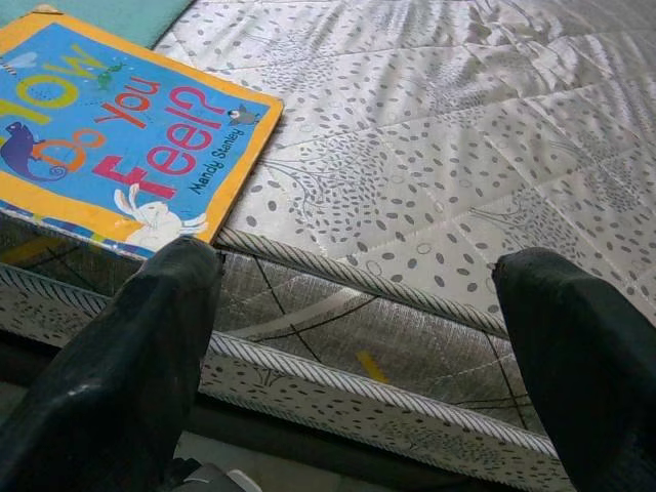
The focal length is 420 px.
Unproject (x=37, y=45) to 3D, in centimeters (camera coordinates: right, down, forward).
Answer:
(-18.9, -12.6, 27.0)

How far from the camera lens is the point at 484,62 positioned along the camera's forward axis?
0.446m

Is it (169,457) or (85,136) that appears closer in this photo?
(169,457)

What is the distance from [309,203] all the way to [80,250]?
13.2 cm

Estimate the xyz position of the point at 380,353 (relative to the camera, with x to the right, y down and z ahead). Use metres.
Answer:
(0.030, 0.066, 0.250)

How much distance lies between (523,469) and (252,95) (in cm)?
34.9

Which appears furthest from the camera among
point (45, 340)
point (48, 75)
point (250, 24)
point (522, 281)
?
point (250, 24)

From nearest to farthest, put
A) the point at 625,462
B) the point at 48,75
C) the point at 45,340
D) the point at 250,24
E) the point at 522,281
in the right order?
the point at 625,462
the point at 522,281
the point at 48,75
the point at 45,340
the point at 250,24

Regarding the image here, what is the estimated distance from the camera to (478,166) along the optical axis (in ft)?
1.097

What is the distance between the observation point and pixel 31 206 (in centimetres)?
20.1

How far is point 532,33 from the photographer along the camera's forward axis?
0.531 meters

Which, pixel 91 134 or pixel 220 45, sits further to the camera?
pixel 220 45

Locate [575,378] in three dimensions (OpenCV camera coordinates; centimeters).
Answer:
(4.1, 2.3, 7.0)

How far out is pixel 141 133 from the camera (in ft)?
0.820

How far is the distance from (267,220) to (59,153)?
0.381ft

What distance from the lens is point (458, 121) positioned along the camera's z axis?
0.365 m

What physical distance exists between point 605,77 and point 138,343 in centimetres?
61.1

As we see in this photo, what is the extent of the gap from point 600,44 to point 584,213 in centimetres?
37.5

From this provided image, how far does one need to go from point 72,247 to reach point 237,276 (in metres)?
0.090

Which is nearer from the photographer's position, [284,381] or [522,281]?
[522,281]

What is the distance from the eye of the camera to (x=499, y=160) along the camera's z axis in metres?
0.346

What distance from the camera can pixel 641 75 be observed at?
538 mm

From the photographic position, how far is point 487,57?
454mm
